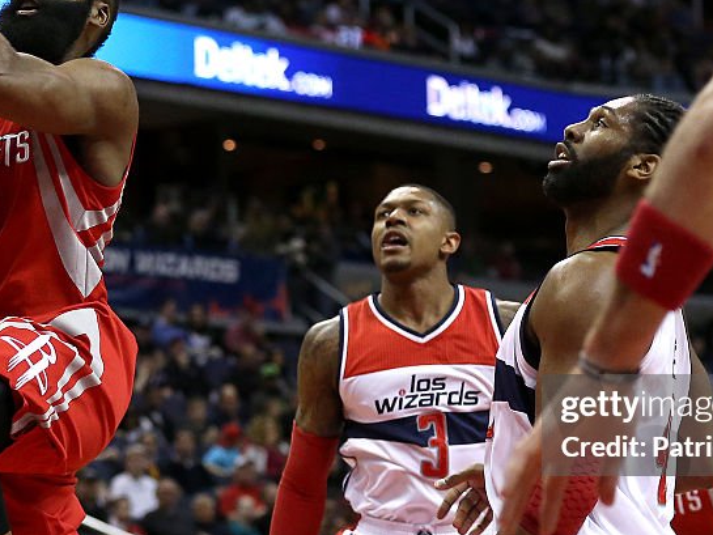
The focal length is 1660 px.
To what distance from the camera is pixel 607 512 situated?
407 cm

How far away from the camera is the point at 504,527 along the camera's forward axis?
9.07 ft

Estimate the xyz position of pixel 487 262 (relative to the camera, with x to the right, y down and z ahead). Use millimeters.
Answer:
(2037, -82, 25854)

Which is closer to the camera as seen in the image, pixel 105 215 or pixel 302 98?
pixel 105 215

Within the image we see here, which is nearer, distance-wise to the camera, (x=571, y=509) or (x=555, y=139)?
(x=571, y=509)

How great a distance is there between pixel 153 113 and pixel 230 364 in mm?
6595

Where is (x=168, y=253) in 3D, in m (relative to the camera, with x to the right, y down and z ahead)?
(-2.32, -0.18, 20.64)

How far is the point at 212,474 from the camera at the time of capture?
1582 cm

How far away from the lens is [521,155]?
25.0 m

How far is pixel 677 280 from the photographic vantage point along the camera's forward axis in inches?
96.9

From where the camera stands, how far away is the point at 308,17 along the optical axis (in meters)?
24.0

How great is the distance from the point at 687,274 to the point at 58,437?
2.56 metres

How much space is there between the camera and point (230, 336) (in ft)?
65.0

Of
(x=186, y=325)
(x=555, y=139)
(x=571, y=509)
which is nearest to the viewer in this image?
(x=571, y=509)

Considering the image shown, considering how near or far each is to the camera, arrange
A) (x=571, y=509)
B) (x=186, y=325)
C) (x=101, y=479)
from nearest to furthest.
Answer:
1. (x=571, y=509)
2. (x=101, y=479)
3. (x=186, y=325)

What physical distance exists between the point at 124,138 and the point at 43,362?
70cm

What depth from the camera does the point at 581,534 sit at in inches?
159

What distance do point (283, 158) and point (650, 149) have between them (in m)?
23.6

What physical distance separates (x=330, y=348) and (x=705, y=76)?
21.6m

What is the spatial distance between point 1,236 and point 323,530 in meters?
11.0

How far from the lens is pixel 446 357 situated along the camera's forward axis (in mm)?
6155

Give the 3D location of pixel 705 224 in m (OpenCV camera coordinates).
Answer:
(0.52, -0.06, 2.45)
